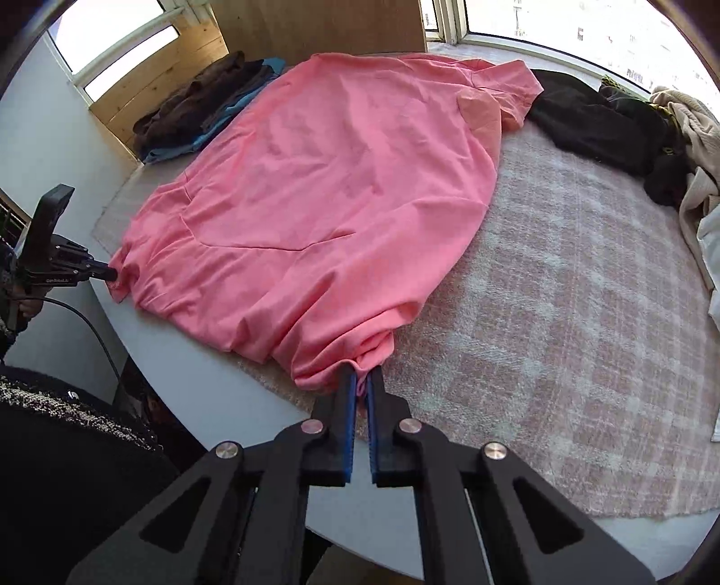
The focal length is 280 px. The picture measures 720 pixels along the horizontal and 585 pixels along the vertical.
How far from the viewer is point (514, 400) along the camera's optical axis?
0.412ft

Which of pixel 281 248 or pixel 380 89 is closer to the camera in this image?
pixel 281 248

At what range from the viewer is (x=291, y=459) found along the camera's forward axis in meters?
0.062

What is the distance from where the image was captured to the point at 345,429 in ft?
0.258

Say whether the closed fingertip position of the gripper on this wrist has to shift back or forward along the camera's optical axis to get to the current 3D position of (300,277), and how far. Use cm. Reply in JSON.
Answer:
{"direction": "forward", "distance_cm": 4.8}

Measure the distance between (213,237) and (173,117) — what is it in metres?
0.296

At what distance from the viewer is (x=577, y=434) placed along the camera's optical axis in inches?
4.21

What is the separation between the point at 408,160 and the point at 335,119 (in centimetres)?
12.9

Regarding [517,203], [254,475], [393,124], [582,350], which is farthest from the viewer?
[393,124]

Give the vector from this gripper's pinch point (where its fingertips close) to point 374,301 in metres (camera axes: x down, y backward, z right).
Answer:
(-0.036, -0.019, 0.007)

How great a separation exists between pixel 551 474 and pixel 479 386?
73 mm

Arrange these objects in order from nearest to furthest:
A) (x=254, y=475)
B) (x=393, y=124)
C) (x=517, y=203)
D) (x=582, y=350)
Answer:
(x=254, y=475)
(x=582, y=350)
(x=517, y=203)
(x=393, y=124)

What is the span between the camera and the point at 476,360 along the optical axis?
13.9 cm

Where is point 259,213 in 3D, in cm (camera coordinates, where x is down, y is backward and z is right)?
(-7.8, -23.0, -8.9)

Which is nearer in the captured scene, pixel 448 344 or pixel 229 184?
pixel 448 344

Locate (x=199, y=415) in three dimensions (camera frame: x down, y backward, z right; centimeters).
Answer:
(8.5, -16.8, -11.8)

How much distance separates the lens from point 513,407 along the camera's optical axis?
12.4cm

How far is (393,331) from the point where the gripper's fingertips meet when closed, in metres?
0.032

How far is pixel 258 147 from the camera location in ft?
0.944

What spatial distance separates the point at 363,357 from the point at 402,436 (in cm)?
6.4

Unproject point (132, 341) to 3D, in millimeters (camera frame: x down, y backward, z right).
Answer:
(44, -219, -240)

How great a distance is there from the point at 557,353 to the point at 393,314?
100mm

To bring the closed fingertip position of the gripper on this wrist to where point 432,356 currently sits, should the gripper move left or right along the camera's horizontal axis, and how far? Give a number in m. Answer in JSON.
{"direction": "right", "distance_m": 0.039}

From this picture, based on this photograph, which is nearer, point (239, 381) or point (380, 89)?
point (239, 381)

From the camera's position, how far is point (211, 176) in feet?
0.918

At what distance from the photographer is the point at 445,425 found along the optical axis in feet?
0.428

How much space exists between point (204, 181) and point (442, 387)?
33.4 cm
